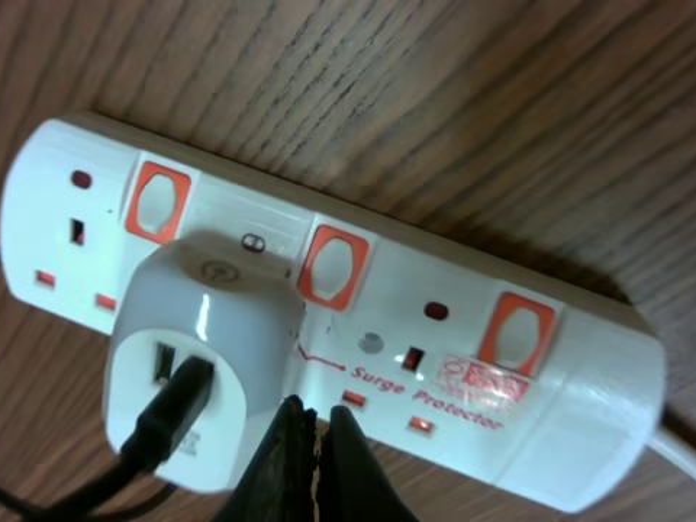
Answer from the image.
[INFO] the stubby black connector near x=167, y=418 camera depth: 94 millimeters
